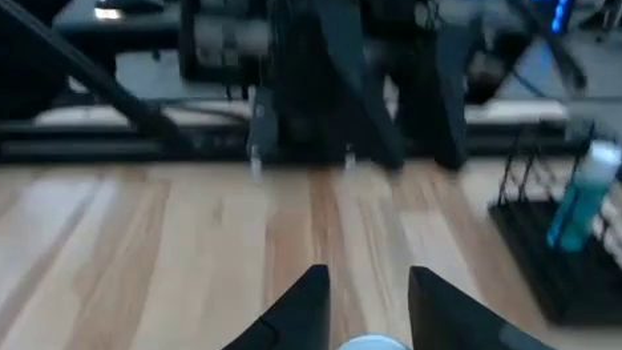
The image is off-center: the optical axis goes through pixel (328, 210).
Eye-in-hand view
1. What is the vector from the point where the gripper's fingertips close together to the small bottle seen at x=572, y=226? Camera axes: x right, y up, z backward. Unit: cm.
(19.2, 0.4, -24.7)
